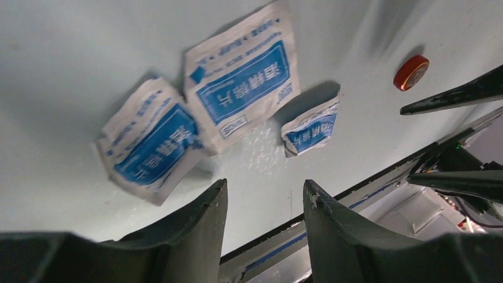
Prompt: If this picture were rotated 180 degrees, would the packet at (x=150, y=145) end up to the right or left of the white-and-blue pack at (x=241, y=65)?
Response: Right

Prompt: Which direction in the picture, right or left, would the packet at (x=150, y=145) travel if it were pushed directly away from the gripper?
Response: Left

